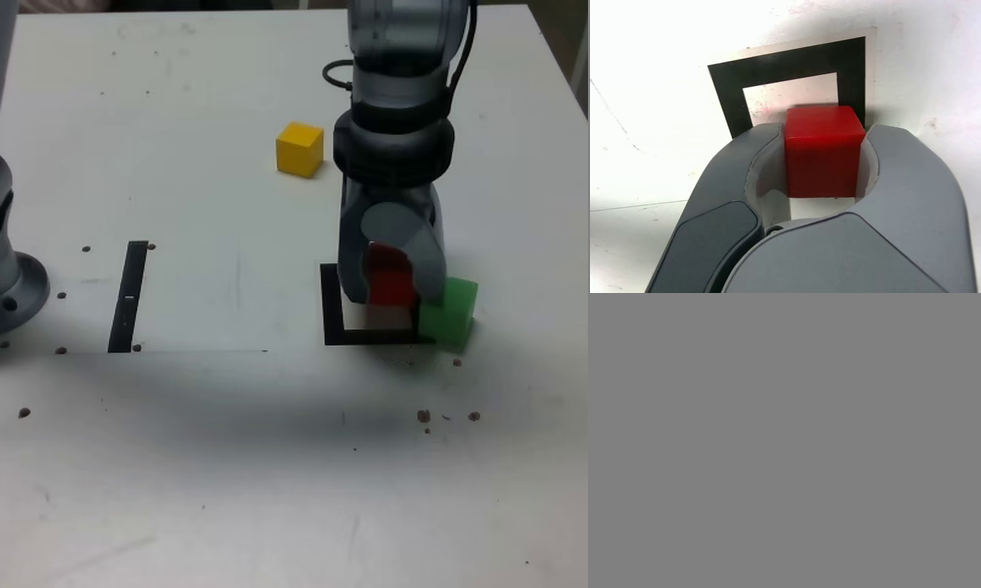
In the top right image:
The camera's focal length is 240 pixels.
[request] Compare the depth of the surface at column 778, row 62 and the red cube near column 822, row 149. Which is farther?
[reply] the surface at column 778, row 62
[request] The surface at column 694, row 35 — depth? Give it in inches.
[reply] 5.4 inches
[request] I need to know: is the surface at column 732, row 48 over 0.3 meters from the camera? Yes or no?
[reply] no
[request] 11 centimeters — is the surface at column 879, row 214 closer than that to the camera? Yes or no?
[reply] yes
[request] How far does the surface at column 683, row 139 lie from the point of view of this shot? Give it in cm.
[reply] 17.5 centimeters
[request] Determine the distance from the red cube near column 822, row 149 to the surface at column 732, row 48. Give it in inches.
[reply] 3.2 inches
